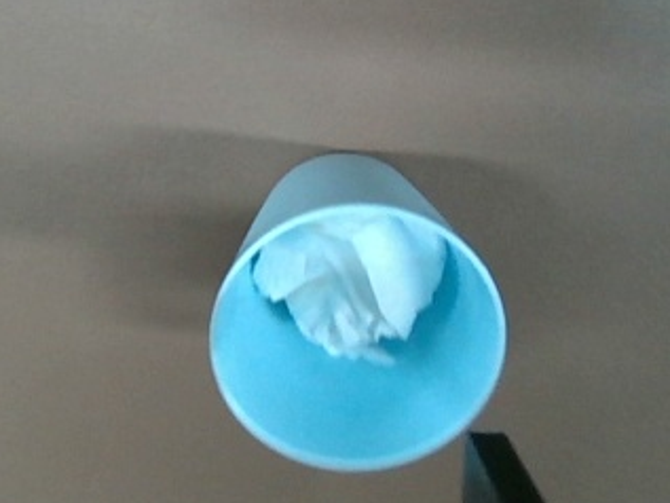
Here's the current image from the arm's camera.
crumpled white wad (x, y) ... (x=349, y=282)
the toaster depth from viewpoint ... not in frame
